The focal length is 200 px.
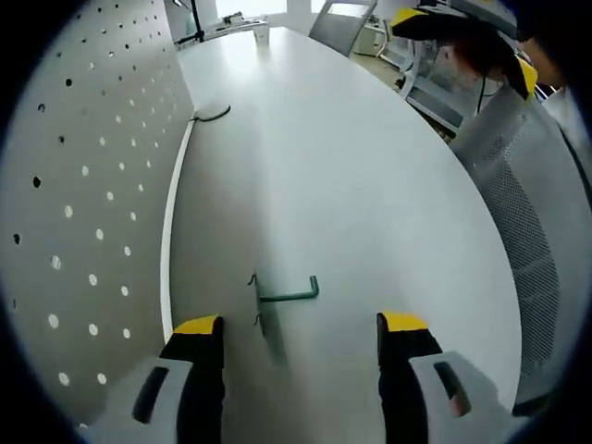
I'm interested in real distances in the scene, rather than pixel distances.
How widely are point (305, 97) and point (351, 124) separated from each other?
0.300 ft

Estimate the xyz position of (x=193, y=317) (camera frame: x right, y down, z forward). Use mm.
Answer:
(-77, 68, 118)

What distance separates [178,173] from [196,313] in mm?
146

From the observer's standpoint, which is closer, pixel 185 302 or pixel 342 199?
pixel 185 302

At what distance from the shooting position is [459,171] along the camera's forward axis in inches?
7.34

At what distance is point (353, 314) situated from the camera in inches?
4.80

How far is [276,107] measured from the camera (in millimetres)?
232

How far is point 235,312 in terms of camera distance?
12.2 cm

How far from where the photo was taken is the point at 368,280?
132mm

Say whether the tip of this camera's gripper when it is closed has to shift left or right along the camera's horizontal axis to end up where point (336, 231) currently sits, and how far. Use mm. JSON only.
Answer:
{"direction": "right", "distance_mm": 32}

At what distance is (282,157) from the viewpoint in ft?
0.608

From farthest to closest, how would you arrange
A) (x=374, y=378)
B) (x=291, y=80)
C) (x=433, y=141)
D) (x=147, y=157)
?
(x=291, y=80), (x=433, y=141), (x=147, y=157), (x=374, y=378)

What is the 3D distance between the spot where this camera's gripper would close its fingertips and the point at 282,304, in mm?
9

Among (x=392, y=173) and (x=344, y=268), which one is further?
(x=392, y=173)

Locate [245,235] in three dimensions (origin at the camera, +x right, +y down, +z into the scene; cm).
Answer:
(-4.1, 0.7, 14.8)

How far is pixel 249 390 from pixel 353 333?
0.084 m

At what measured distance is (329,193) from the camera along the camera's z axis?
0.543ft

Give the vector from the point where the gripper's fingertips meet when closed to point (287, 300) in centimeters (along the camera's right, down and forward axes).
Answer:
(-0.5, 0.0, 0.2)

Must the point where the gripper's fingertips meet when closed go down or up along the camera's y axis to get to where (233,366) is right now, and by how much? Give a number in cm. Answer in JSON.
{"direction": "down", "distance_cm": 4.6}

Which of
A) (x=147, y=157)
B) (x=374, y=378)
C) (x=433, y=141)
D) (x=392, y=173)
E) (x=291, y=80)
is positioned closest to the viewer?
(x=374, y=378)

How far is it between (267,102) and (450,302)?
0.324 metres

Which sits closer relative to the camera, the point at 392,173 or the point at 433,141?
the point at 392,173

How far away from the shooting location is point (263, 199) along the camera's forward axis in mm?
163

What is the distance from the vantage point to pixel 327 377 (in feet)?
0.333

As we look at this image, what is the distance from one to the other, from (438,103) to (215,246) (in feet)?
4.559

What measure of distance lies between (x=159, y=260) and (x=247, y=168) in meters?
0.116

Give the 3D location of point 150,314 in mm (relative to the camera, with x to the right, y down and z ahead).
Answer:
(-102, 61, 95)
